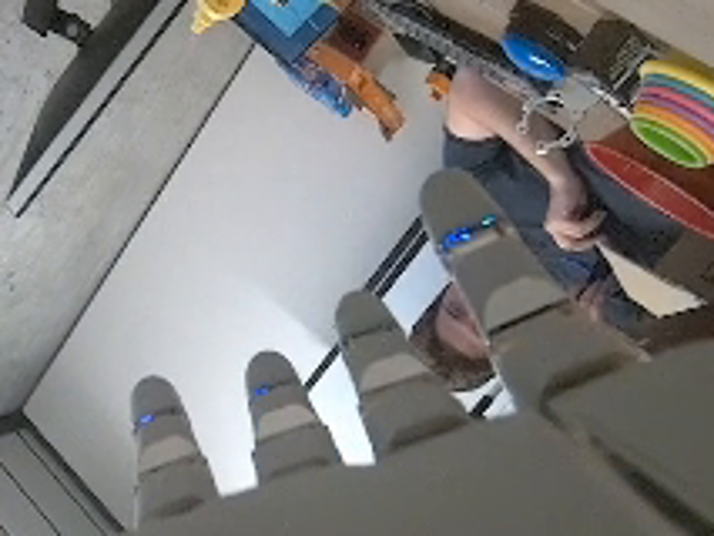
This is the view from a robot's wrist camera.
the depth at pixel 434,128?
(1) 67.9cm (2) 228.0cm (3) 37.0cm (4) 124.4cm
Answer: (2)
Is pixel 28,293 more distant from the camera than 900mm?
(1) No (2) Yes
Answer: (2)
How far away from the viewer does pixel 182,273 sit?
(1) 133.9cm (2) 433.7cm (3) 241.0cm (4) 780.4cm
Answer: (3)
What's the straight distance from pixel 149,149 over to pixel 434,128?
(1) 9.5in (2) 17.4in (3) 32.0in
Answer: (3)
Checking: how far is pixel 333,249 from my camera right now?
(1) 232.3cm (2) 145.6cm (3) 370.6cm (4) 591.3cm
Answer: (1)
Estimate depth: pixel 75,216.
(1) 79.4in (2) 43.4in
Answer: (1)
